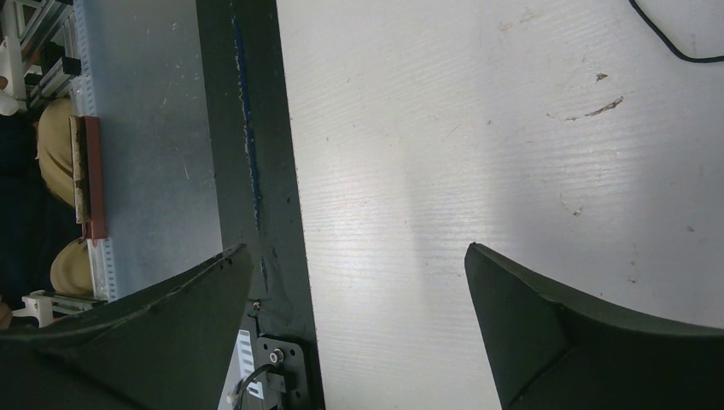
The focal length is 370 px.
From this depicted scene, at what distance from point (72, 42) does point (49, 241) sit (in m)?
0.47

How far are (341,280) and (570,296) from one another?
0.23 meters

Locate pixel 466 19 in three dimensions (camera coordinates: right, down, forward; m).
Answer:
(0.065, -0.118, 0.228)

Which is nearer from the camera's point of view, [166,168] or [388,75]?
[388,75]

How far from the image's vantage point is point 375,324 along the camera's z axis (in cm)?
28.9

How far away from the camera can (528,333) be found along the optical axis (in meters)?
0.10

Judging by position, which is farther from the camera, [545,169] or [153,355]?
[545,169]

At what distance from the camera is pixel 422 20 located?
0.25 metres

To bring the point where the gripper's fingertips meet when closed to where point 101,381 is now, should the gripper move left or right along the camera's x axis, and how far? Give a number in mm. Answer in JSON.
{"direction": "left", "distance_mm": 45}

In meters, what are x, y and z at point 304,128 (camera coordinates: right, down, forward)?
(-0.050, -0.069, 0.318)

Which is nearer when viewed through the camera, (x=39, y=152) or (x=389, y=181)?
(x=389, y=181)

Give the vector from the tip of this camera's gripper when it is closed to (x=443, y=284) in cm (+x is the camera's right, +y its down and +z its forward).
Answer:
(5.6, 3.4, 10.2)

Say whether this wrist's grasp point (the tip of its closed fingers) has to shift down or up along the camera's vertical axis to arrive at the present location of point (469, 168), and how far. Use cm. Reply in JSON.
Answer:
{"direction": "up", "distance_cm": 4.3}

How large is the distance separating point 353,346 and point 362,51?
0.23 m

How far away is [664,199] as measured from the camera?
0.583ft

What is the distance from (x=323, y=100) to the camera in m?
0.30

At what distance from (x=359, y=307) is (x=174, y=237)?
0.30 metres

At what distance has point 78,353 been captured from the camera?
0.06 m

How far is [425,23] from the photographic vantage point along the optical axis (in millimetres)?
244

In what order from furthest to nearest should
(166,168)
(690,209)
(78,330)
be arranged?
(166,168)
(690,209)
(78,330)

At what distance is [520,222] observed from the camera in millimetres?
218

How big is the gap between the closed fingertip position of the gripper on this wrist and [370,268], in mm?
141

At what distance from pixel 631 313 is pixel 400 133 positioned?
0.657 feet

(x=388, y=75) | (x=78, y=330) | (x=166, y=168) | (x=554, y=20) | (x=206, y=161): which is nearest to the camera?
(x=78, y=330)

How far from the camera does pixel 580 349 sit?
0.07 meters

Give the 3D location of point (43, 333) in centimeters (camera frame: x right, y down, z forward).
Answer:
(-5.5, 2.2, 6.3)

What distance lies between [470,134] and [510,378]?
0.523 feet
